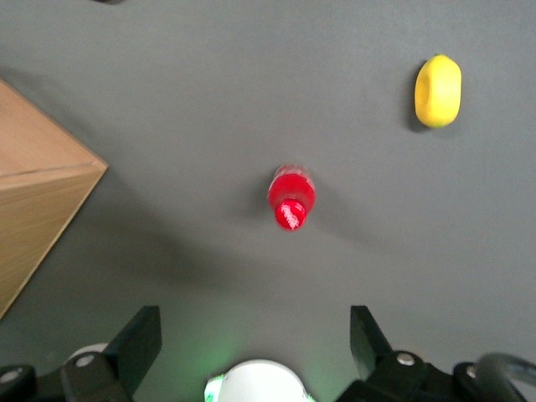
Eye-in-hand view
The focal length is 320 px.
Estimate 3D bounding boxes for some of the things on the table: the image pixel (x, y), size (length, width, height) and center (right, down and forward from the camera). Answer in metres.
1. red bottle: [291, 193], [0.047, 0.040, 0.181], [0.026, -0.017, 0.362] m
2. yellow soap bar: [438, 85], [0.082, 0.042, 0.050], [0.203, -0.134, 0.392] m

